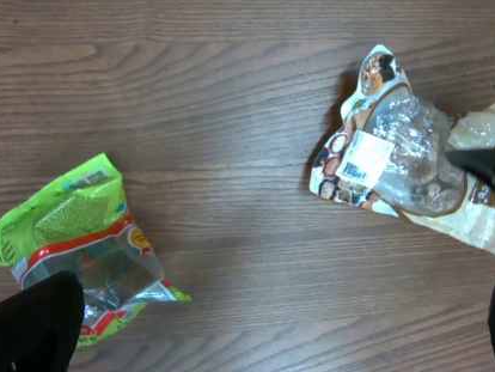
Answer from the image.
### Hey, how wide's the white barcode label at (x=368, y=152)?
38 millimetres

